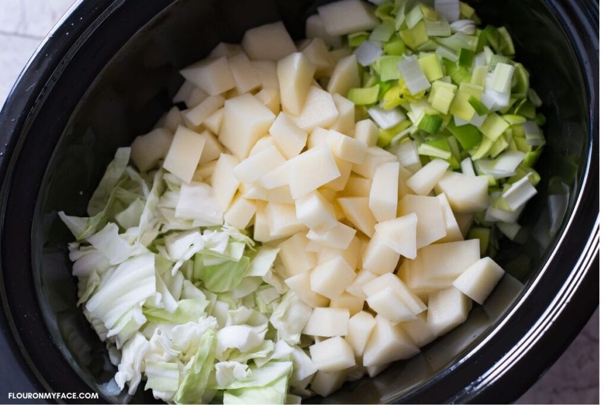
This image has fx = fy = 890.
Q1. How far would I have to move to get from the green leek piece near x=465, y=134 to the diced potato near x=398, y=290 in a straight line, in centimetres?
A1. My estimate is 8.5 cm.

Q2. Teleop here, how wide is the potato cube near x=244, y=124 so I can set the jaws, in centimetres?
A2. Approximately 3.0 cm.

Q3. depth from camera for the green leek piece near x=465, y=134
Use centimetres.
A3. Looks like 44.3 cm.

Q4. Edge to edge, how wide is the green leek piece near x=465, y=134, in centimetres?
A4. 1.1 cm or so.

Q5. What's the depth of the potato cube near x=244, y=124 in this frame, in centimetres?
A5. Estimated at 44.0 cm.

